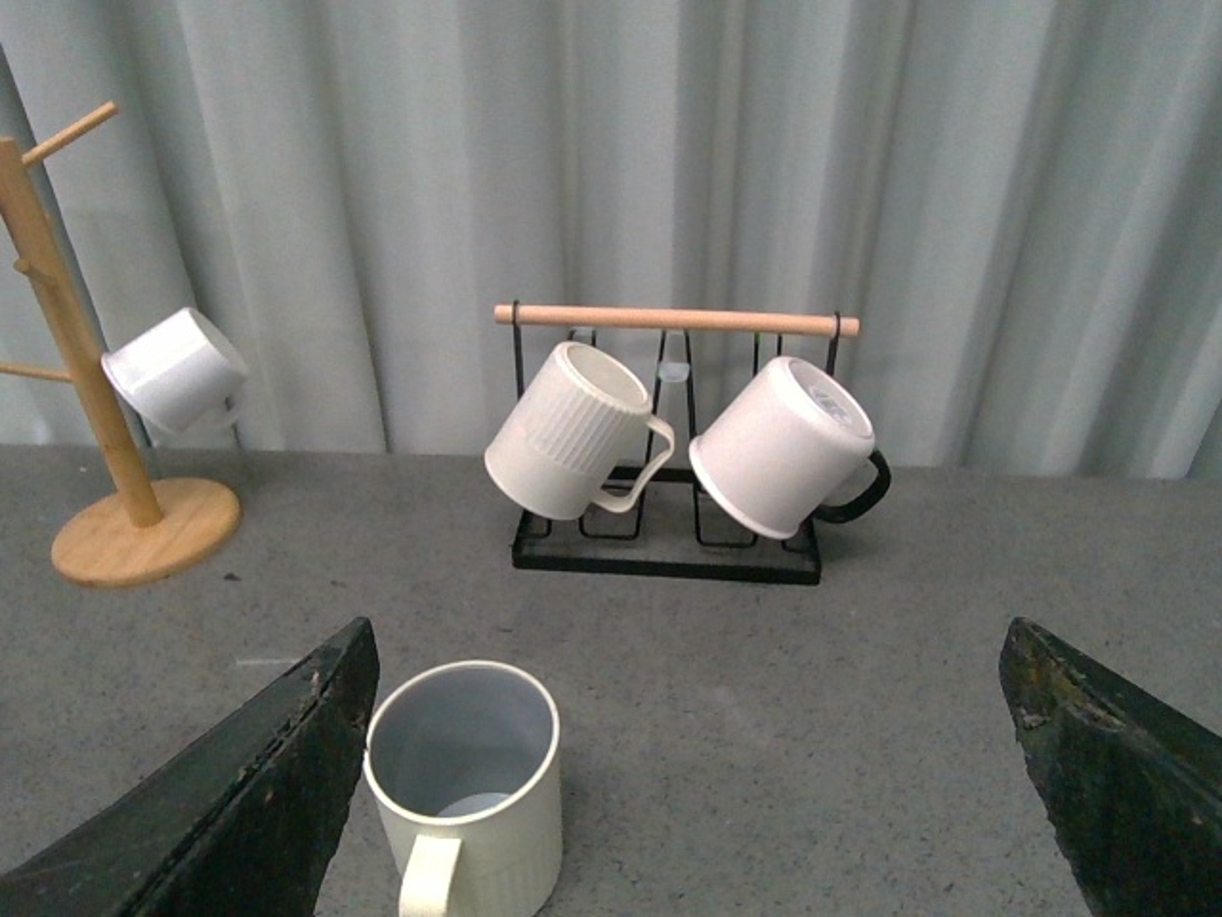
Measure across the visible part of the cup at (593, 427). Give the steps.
Actual span: about 11.6 cm
Edge pixels: (537, 514), (631, 372)
Span in pixels = sqrt((631 - 537)^2 + (514 - 372)^2) = 170 px
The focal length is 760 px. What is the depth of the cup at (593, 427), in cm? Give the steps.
Depth = focal length * actual span / span in pixels = 760 * 11.6 / 170 = 51.9 cm
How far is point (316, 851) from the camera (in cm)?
8.3
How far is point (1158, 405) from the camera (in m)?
0.66
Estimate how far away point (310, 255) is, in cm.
60.5
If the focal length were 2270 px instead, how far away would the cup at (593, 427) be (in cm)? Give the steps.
Depth = focal length * actual span / span in pixels = 2270 * 11.6 / 170 = 154.9 cm
